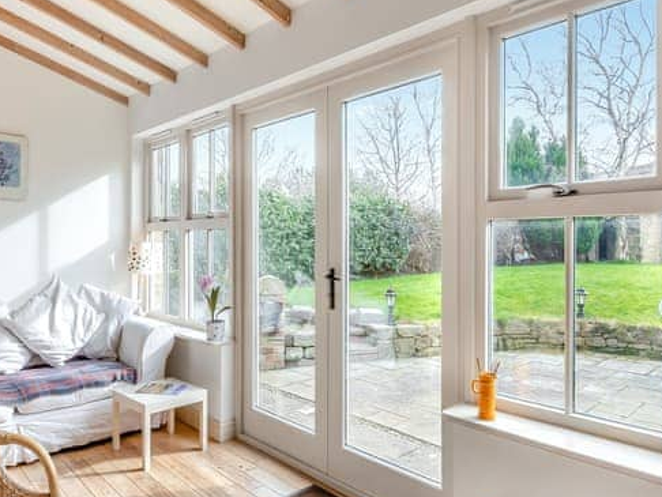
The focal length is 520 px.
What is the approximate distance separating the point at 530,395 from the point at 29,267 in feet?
12.6

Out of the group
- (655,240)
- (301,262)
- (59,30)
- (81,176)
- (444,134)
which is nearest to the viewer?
(655,240)

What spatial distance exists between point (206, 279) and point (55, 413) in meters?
1.25

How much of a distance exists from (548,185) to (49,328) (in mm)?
3301

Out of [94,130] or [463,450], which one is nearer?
[463,450]

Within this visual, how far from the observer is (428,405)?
8.02 ft

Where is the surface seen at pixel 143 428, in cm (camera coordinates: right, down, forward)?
(-108, 104, 293)

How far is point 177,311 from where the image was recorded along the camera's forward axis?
4328mm

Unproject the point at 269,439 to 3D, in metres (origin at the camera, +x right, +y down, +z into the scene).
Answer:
(-0.39, 1.20, 3.24)

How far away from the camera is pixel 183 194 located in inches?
168

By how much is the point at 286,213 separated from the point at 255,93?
0.79 meters

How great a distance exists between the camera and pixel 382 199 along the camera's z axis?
8.72 ft

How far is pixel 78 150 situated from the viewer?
436cm

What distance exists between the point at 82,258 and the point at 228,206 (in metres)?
1.65

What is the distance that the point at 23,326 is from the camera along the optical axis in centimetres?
348

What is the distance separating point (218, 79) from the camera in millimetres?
3478

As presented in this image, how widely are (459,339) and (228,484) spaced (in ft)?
4.97

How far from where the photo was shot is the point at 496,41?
220cm

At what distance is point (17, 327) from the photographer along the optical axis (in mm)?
3468

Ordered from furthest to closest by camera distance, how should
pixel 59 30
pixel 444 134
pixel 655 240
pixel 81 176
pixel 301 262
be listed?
pixel 81 176, pixel 59 30, pixel 301 262, pixel 444 134, pixel 655 240

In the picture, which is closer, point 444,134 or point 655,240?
point 655,240

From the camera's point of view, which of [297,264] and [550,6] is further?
[297,264]

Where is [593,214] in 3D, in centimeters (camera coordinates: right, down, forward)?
(93, -12, 191)
